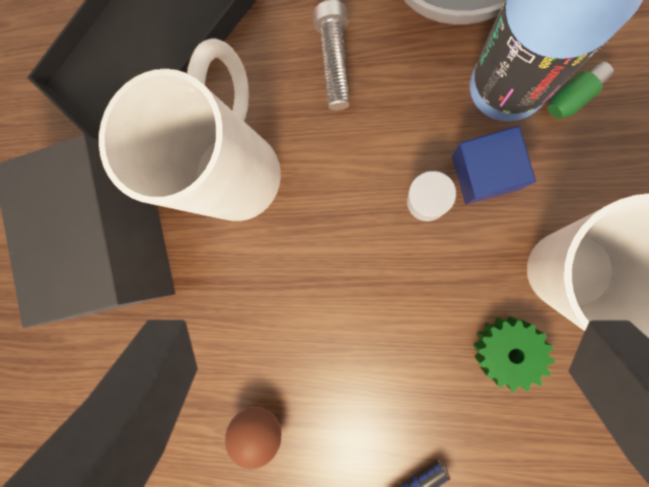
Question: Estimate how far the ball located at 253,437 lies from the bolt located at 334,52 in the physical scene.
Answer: The ball located at 253,437 lies at a distance from the bolt located at 334,52 of about 0.27 m.

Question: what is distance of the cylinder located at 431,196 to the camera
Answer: The depth at the cylinder located at 431,196 is 0.24 m.

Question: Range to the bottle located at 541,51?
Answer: The depth at the bottle located at 541,51 is 0.18 m.

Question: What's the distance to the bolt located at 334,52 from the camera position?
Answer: The bolt located at 334,52 lies at roughly 0.27 m from the camera.

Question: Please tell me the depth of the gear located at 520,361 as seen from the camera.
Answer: The depth of the gear located at 520,361 is 0.25 m.

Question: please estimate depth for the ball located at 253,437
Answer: By my estimate, the ball located at 253,437 is 0.26 m from the camera.

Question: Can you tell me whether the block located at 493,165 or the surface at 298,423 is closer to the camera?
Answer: Comparing the block located at 493,165 with the surface at 298,423, the nearer to the camera is the block located at 493,165.

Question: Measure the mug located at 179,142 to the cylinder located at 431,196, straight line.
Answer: Taking depth into account, the mug located at 179,142 and the cylinder located at 431,196 are 0.18 m apart.

